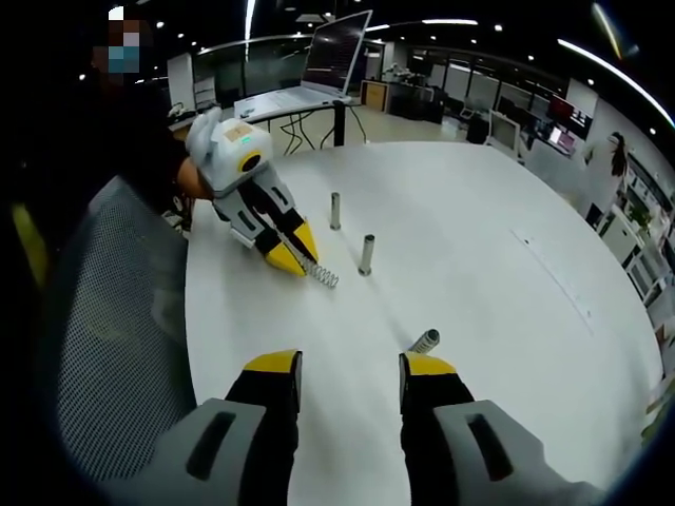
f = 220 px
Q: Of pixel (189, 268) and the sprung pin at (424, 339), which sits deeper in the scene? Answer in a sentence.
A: Of pixel (189, 268) and the sprung pin at (424, 339), the one with the larger depth is pixel (189, 268).
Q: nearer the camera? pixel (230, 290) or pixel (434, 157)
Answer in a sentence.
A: Checking pixel (230, 290) against pixel (434, 157), the one with less depth is pixel (230, 290).
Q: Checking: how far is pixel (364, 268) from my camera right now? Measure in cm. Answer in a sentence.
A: In this image, the depth of pixel (364, 268) is roughly 27.2 centimeters.
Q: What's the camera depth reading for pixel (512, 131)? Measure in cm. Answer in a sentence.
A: Pixel (512, 131) appears at a camera distance of 140.6 centimeters.
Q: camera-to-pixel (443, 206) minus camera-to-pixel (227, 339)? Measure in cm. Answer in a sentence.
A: The depth of pixel (443, 206) minus the depth of pixel (227, 339) comes out to 19.0 centimeters.
